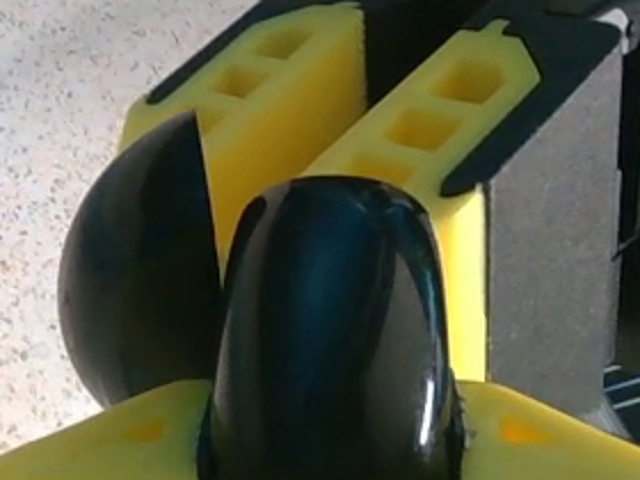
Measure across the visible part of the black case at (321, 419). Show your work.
True size ≈ 2.1 cm
Opposite edges: (206, 419), (462, 419)
Size in the image = 462 - 206 = 256 px
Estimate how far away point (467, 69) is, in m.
0.13
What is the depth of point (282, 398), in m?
0.07
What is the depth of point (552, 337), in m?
0.12
